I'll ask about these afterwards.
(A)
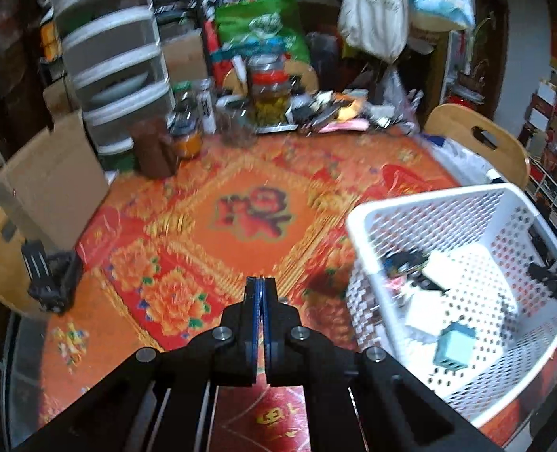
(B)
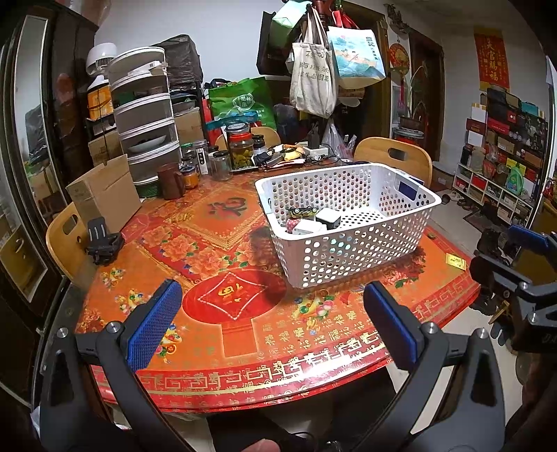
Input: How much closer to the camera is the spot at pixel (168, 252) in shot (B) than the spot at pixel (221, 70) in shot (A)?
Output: 40.4 cm
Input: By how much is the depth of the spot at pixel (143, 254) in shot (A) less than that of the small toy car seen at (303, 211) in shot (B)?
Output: 10.4 cm
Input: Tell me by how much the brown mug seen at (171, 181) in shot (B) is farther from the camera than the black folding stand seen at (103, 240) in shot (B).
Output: 25.0 cm
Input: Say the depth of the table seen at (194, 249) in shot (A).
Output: 34.5 cm
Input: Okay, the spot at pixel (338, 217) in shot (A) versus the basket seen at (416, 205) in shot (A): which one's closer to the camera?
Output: The basket seen at (416, 205) in shot (A)
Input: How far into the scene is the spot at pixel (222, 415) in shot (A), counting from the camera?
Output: 19.3 cm
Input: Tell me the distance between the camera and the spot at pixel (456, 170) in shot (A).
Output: 47.1 cm
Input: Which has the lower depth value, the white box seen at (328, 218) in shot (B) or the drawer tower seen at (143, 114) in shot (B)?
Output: The white box
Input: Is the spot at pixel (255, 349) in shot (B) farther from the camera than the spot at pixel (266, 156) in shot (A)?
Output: Nope
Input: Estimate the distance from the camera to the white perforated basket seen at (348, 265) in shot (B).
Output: 31.1 cm
